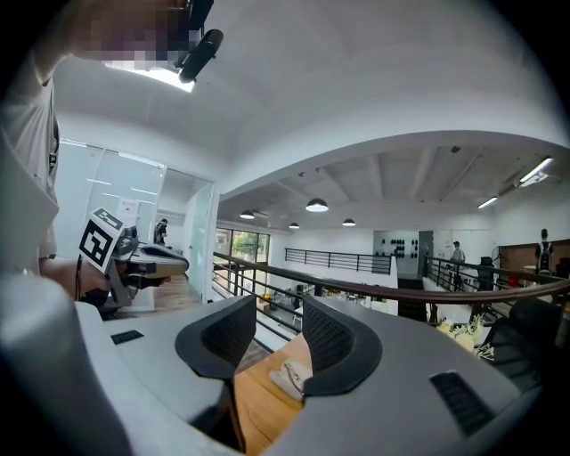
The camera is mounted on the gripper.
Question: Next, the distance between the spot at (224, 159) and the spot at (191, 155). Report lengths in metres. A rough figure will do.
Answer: 0.8

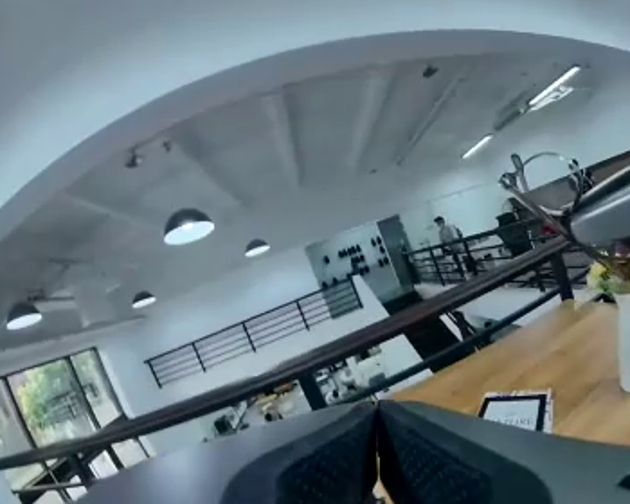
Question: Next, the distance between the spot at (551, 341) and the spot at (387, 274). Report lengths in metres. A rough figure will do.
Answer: 7.3

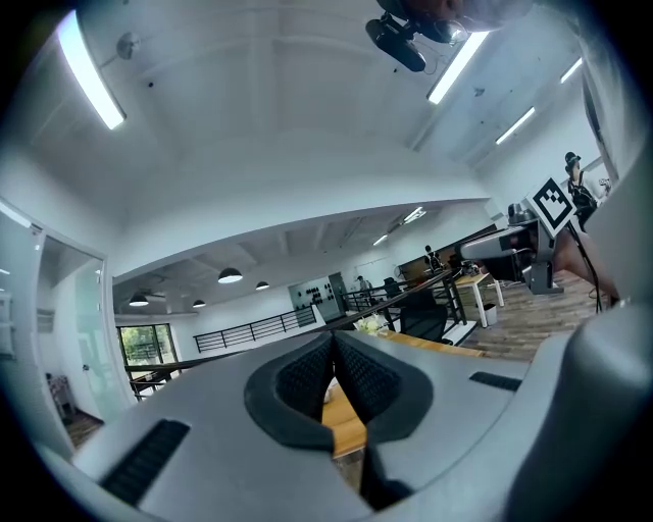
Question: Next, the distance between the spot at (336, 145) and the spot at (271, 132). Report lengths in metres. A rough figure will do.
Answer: 1.1

